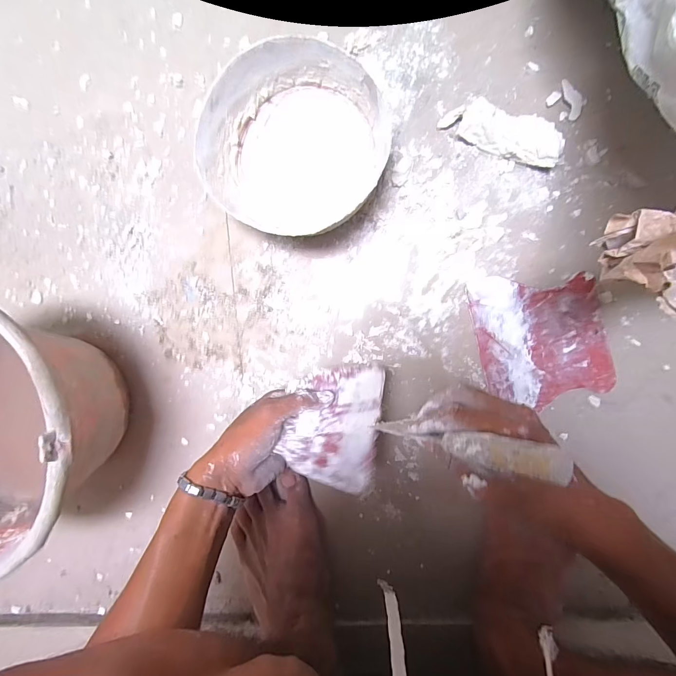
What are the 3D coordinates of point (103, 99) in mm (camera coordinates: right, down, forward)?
(-286, -290, 449)

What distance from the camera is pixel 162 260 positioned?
1.476ft

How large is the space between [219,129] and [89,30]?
230mm

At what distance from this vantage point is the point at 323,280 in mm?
433

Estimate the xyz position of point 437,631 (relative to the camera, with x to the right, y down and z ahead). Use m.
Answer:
(0.105, 0.310, 0.390)

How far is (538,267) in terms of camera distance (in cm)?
41.2

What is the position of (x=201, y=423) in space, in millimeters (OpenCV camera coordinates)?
(-170, 107, 458)

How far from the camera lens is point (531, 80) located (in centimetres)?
39.6

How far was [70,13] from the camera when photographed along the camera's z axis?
44.6 cm

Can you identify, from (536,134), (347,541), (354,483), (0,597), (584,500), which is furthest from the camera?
(0,597)

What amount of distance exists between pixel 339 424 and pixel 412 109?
0.35m

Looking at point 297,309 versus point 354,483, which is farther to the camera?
point 297,309

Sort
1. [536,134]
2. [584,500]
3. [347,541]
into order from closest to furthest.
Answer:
1. [584,500]
2. [536,134]
3. [347,541]

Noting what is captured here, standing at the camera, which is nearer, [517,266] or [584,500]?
[584,500]

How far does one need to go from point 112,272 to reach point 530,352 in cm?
50.4

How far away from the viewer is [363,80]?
36.0 cm

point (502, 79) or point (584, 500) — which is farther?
point (502, 79)

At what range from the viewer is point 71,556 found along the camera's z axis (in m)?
0.48

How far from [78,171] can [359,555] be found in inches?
23.06

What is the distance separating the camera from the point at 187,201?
443 millimetres

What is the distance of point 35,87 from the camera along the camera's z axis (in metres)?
0.46

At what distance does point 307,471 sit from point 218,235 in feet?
0.95

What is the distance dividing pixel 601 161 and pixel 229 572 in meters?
0.65
